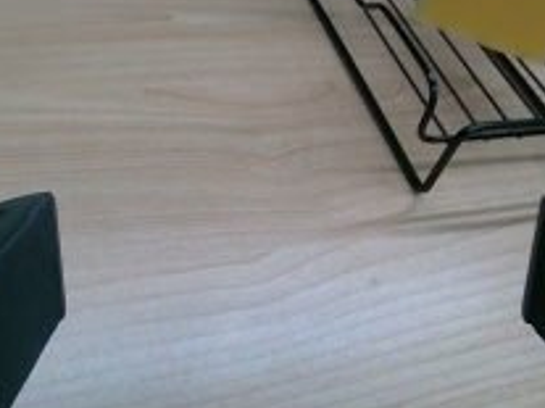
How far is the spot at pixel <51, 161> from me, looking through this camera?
22.6 centimeters, roughly.
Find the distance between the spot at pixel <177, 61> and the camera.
The spot at pixel <177, 61> sits about 28.2 centimeters away.
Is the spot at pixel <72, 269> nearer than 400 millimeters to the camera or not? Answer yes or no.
yes
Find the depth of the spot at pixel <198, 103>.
The depth is 26.7 centimeters.
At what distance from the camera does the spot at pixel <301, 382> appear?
19.7 centimeters, roughly.
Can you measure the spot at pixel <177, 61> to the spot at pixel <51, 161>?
It comes to 8.9 centimeters.
